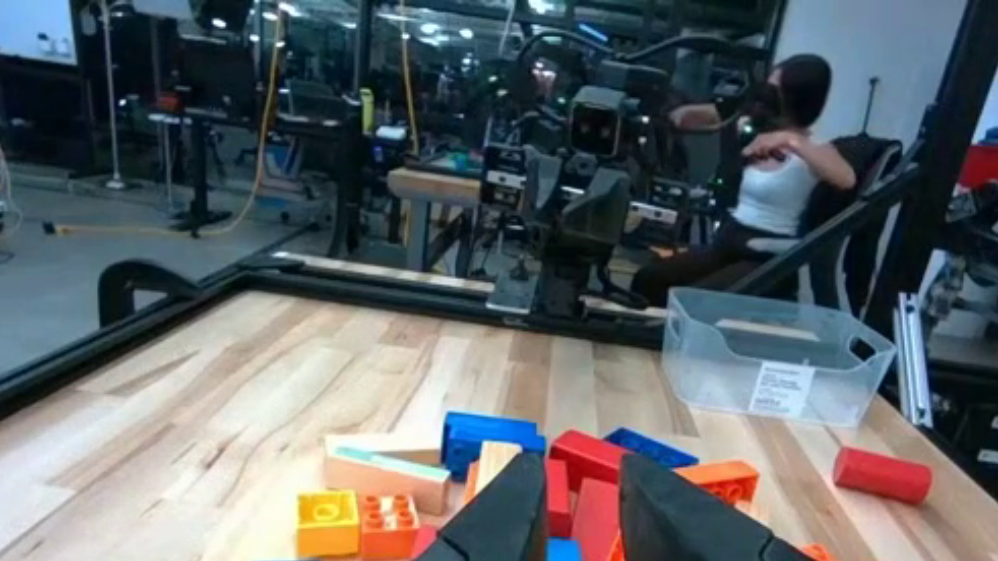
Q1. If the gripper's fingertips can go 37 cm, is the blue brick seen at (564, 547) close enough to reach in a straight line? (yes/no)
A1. Yes.

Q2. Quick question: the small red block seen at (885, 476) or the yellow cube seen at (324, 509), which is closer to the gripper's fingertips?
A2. The yellow cube.

